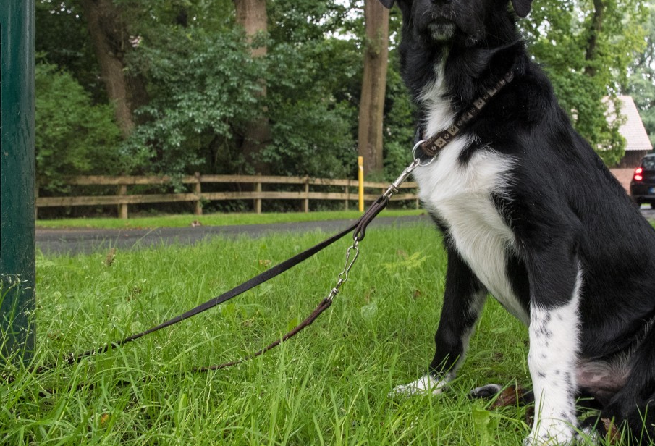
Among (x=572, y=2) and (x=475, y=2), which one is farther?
(x=572, y=2)

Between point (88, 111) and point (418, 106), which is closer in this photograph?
point (418, 106)

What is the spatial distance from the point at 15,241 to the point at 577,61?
2890 cm

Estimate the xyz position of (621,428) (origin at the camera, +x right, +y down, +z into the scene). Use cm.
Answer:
(96, 67, 221)

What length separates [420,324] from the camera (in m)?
3.71

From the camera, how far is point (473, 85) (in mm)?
2669

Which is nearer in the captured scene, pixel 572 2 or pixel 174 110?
pixel 174 110

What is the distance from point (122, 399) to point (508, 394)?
1.50m

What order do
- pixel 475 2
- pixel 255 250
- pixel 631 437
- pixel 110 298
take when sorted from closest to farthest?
pixel 631 437 → pixel 475 2 → pixel 110 298 → pixel 255 250

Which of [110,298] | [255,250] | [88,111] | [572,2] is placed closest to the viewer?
[110,298]

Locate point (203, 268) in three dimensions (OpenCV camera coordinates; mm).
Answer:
(-950, 350, 5213)

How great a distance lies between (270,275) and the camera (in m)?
2.63

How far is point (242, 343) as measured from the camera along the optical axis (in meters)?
3.12

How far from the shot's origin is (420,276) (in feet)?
16.3

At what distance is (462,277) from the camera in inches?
115

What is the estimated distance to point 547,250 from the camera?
233 centimetres

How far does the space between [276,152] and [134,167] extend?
14.3 ft

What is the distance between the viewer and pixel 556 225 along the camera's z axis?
234 centimetres

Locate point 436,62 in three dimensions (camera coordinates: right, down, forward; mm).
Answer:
(463, -679, 2839)

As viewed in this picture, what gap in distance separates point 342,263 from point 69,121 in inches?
439

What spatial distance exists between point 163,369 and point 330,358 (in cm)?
65

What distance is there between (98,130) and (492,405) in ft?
49.0

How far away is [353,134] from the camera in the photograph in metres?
24.4
